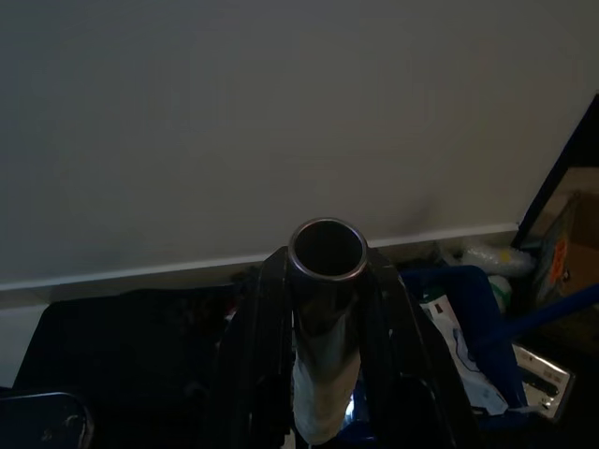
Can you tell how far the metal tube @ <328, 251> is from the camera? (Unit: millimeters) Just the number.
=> 93
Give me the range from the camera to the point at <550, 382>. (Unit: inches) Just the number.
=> 19.8
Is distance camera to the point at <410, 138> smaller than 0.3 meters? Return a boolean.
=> false
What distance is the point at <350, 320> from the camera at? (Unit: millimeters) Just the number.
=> 86
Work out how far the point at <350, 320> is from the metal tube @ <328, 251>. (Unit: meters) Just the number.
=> 0.018
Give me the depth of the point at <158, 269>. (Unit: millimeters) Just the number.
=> 558
